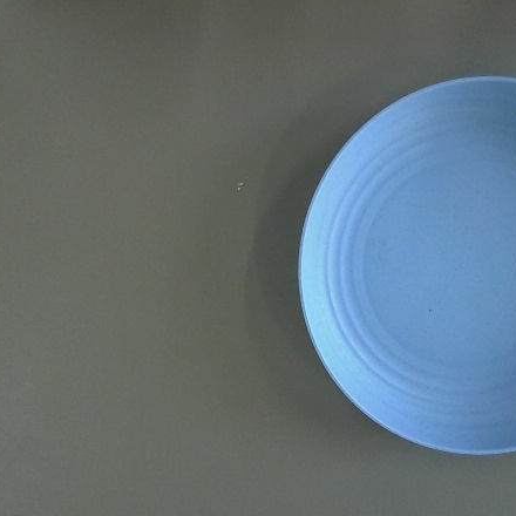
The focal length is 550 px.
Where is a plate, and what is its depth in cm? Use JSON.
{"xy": [344, 248], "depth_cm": 34.0}
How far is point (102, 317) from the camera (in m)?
0.340
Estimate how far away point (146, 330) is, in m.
0.342
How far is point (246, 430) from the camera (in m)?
0.348
